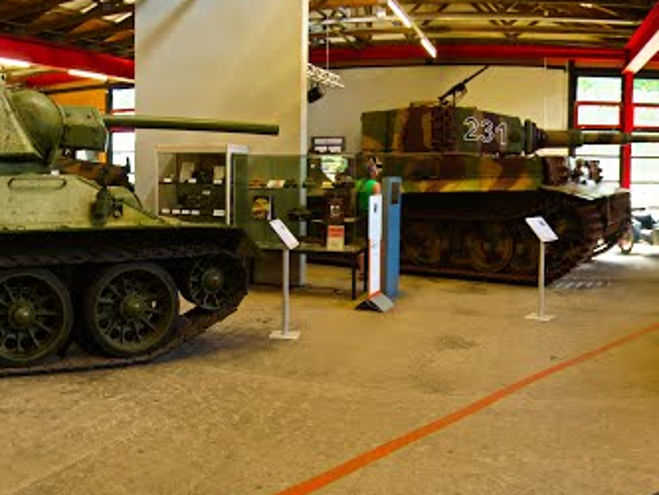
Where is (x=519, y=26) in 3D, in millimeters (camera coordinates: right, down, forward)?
(3829, -4482, 19209)

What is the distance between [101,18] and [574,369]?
1359 cm

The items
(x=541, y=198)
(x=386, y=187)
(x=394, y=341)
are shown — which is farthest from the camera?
(x=541, y=198)

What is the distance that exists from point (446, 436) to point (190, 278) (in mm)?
2867

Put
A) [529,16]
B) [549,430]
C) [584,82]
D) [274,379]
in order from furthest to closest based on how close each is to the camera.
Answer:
1. [584,82]
2. [529,16]
3. [274,379]
4. [549,430]

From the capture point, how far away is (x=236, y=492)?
13.8 feet

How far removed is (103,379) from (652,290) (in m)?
7.78

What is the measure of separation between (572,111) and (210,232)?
1570cm

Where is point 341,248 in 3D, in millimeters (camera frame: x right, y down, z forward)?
(116, 8, 10155)

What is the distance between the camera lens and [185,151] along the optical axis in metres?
10.8

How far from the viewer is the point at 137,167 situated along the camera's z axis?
12.0 m

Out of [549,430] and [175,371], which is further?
[175,371]

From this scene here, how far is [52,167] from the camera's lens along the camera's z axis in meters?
8.00

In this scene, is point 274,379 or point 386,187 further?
point 386,187

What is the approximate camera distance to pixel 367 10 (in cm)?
1743

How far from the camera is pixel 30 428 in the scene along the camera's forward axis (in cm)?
517

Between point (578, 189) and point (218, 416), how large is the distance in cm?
859

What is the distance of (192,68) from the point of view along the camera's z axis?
11821mm

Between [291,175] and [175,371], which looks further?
[291,175]

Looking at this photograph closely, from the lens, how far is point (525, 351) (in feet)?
25.1

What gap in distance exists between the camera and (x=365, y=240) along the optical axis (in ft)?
35.4

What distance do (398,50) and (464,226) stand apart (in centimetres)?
876

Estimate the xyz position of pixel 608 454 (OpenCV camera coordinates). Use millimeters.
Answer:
(1417, 1054, 4899)
